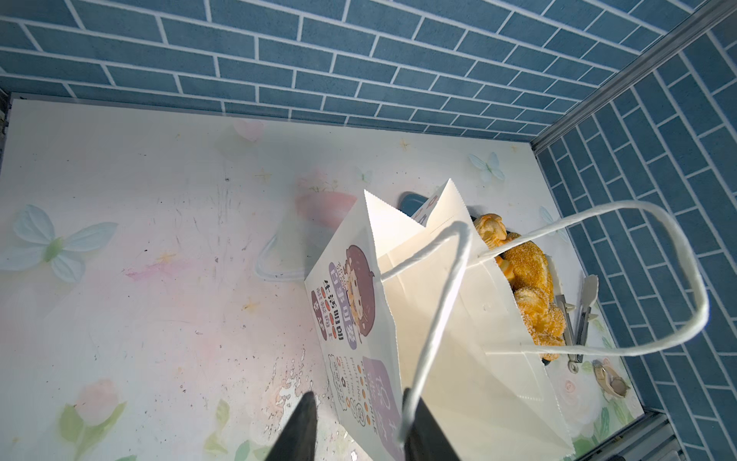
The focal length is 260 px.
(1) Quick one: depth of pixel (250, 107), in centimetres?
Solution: 49.1 centimetres
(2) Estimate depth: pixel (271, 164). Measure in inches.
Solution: 18.6 inches
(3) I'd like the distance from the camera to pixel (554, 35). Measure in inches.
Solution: 19.7 inches
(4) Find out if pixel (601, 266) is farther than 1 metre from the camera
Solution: no
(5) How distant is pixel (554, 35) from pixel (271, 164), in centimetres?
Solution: 59.0 centimetres
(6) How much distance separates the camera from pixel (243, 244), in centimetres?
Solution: 41.0 centimetres
